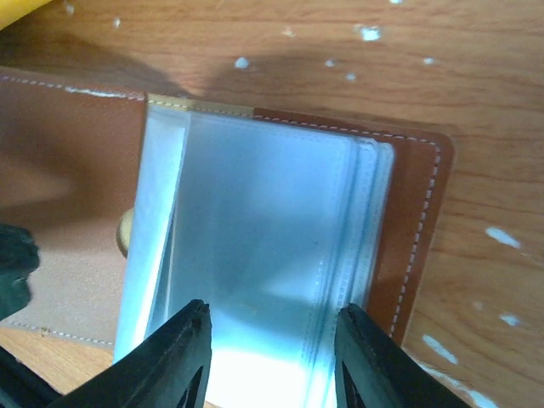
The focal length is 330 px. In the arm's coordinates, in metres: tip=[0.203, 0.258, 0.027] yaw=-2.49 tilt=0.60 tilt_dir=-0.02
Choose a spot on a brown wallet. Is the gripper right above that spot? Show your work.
Brown wallet: pixel (70, 133)
Going straight down, the gripper lands at: (291, 303)
Gap right in the picture: about -0.093 m
Gap up in the picture: about 0.056 m
Picture right, in the arm's axes = (cos(yaw), sin(yaw)) = (cos(-2.49), sin(-2.49)) = (-0.795, -0.606)
Picture up, in the arm's axes = (-sin(yaw), cos(yaw)) = (0.606, -0.795)
Move = gap right * picture right + gap up * picture up = -0.093 * (-0.795, -0.606) + 0.056 * (0.606, -0.795) = (0.108, 0.012) m
Target = tip + move = (0.203, 0.258) + (0.108, 0.012) = (0.311, 0.270) m
Length of the move = sqrt(0.108^2 + 0.012^2) = 0.109 m
Lined up (within 0.02 m)? 0.109 >= 0.02, so no
